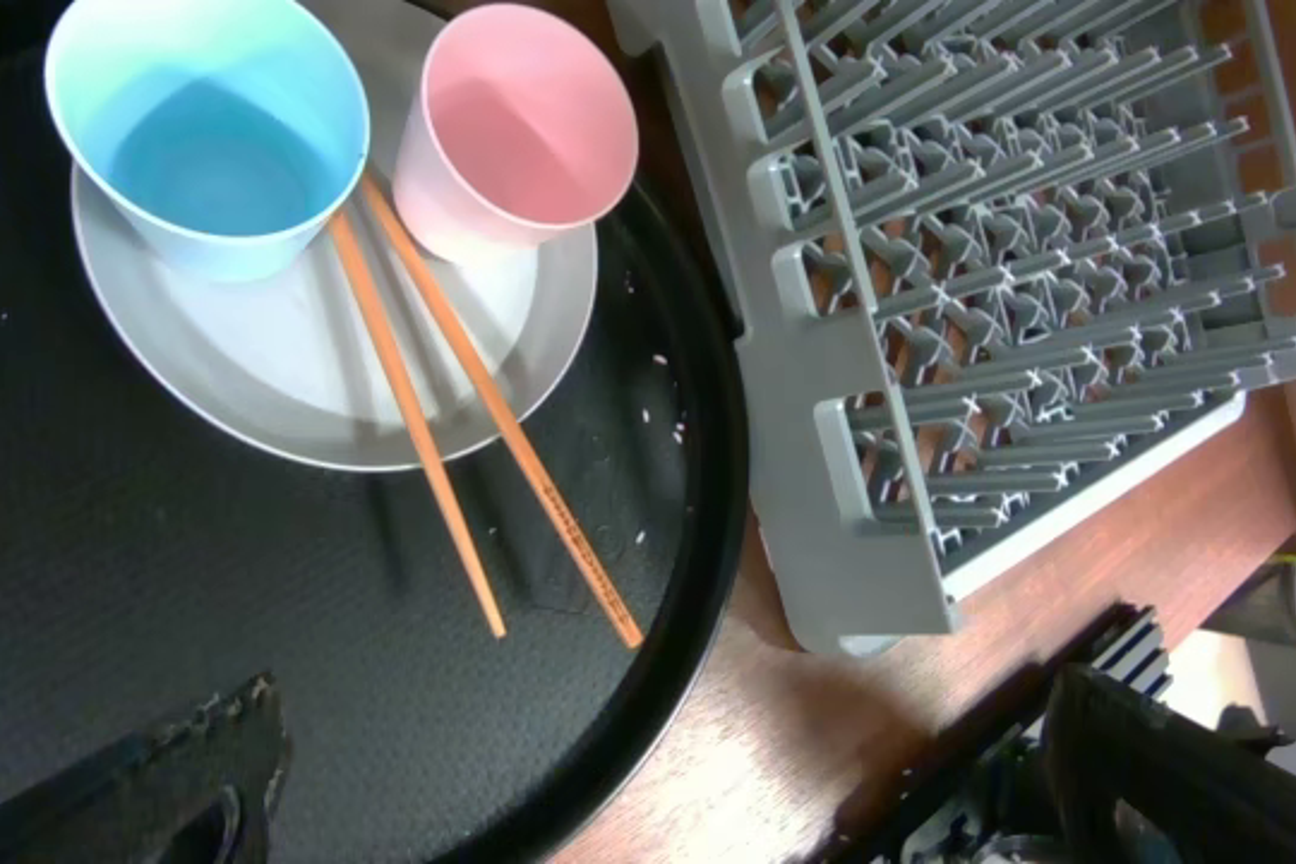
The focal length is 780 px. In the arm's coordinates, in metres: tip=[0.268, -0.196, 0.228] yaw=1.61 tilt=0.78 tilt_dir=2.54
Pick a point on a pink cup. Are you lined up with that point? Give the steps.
Pink cup: pixel (517, 152)
Where the gripper would land if lowered vertically: (349, 596)
Error right in the picture: about 0.047 m
Error up in the picture: about 0.178 m
Picture right, in the arm's axes = (cos(yaw), sin(yaw)) = (cos(1.61), sin(1.61)) = (-0.039, 0.999)
Picture up, in the arm's axes = (-sin(yaw), cos(yaw)) = (-0.999, -0.039)
Move = error right * picture right + error up * picture up = 0.047 * (-0.039, 0.999) + 0.178 * (-0.999, -0.039) = (-0.180, 0.040) m
Goal = tip + move = (0.268, -0.196) + (-0.180, 0.040) = (0.088, -0.156) m
Length of the move = sqrt((-0.180)^2 + 0.040^2) = 0.184 m
Lined up (within 0.02 m)? 0.184 >= 0.02, so no
